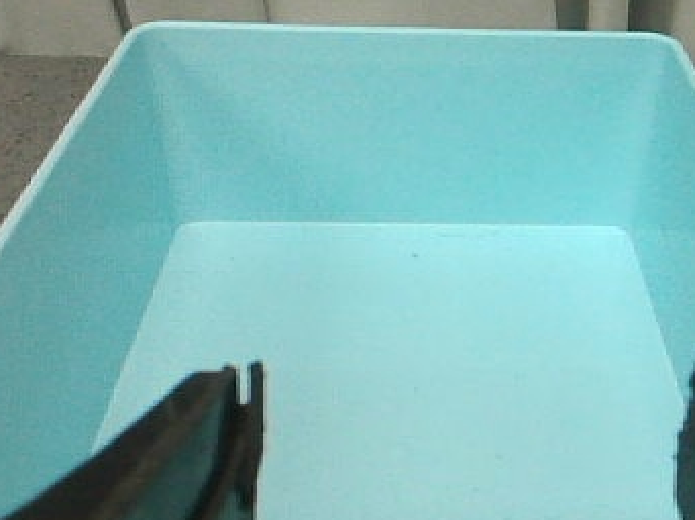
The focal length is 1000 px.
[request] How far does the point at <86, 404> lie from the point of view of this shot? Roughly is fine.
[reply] 372 mm
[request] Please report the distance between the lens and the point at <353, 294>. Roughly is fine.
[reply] 443 mm
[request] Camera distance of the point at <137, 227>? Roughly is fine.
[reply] 430 mm
